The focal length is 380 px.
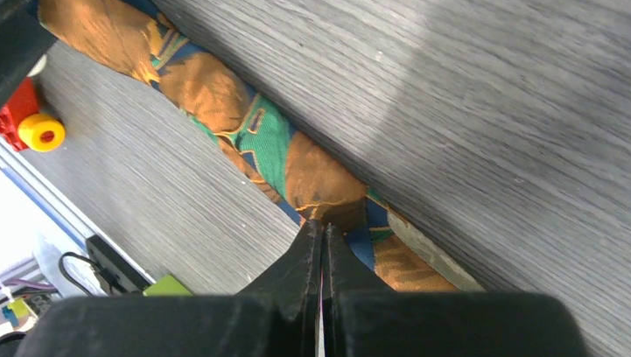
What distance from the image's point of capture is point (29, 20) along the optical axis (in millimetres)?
182

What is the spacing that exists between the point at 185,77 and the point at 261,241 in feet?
0.313

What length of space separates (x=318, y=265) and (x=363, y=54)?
0.070 m

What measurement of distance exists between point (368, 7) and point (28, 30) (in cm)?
16.6

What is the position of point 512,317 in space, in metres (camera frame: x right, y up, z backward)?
(0.017, -0.012, -0.032)

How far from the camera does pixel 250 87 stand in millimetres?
159

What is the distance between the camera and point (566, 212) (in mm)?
108

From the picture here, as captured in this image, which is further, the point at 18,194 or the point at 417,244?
the point at 18,194

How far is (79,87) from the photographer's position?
25.5 cm

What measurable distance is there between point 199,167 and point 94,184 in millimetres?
157

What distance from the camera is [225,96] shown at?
15.7 cm

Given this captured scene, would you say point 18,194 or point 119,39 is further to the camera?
point 18,194

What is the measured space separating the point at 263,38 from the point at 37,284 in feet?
2.107

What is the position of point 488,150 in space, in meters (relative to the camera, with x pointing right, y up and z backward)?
(0.053, 0.008, -0.114)

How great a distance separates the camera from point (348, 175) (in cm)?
14.8

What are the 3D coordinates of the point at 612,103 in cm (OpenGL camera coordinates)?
(7.3, 1.9, -9.0)

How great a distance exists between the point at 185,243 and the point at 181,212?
0.099 feet

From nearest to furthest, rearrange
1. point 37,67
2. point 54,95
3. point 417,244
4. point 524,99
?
1. point 524,99
2. point 417,244
3. point 37,67
4. point 54,95

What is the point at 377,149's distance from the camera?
0.452 ft

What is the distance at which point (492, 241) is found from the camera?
0.415ft

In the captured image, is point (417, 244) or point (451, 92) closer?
point (451, 92)

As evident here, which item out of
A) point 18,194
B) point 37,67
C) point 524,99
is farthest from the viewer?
point 18,194

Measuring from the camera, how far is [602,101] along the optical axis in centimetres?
9.1
